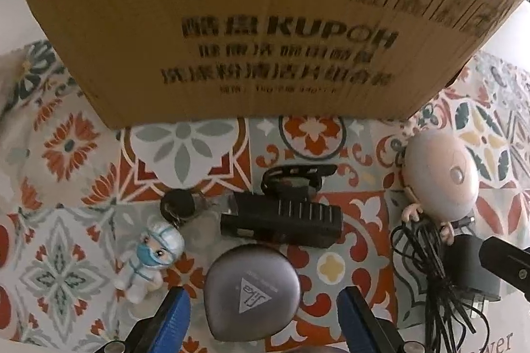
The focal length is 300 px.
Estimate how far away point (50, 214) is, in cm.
17.4
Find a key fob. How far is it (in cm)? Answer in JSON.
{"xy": [179, 203], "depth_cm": 17.9}
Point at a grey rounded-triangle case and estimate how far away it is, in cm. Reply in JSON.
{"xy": [251, 299], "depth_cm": 15.1}
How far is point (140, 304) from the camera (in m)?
0.170
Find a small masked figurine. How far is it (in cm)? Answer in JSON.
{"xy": [150, 263], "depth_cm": 15.3}
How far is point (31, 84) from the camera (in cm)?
19.4
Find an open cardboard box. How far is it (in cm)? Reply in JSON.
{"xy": [263, 11], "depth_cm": 10.3}
